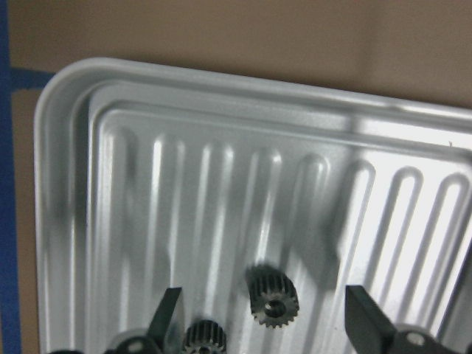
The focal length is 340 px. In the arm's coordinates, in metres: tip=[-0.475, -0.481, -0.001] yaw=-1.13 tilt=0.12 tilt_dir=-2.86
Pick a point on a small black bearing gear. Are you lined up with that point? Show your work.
Small black bearing gear: at (273, 293)
Going straight down, the gripper lands at: (263, 302)
Gap right in the image ≈ 0.004 m
Gap up in the image ≈ 0.013 m
Image right, in the arm's axes = (cos(yaw), sin(yaw)) = (cos(-1.13), sin(-1.13)) = (0.427, -0.904)
Image up, in the arm's axes = (-sin(yaw), cos(yaw)) = (0.904, 0.427)
Move = gap right × image right + gap up × image up = 0.004 × (0.427, -0.904) + 0.013 × (0.904, 0.427) = (0.013, 0.002) m
Target = tip + move = (-0.475, -0.481) + (0.013, 0.002) = (-0.462, -0.479) m
Length of the move = √(0.013² + 0.002²) = 0.013 m
Lined up (within 0.02 m)? 0.013 < 0.02, so yes
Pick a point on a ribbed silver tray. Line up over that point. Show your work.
Ribbed silver tray: at (182, 177)
Going straight down, the gripper lands at: (263, 302)
Gap right in the image ≈ -0.034 m
Gap up in the image ≈ 0.061 m
Image right, in the arm's axes = (cos(yaw), sin(yaw)) = (cos(-1.13), sin(-1.13)) = (0.427, -0.904)
Image up, in the arm's axes = (-sin(yaw), cos(yaw)) = (0.904, 0.427)
Move = gap right × image right + gap up × image up = -0.034 × (0.427, -0.904) + 0.061 × (0.904, 0.427) = (0.041, 0.057) m
Target = tip + move = (-0.475, -0.481) + (0.041, 0.057) = (-0.434, -0.424) m
Length of the move = √(0.041² + 0.057²) = 0.070 m
Lined up to begin with (within 0.02 m)? 0.070 ≥ 0.02, so no
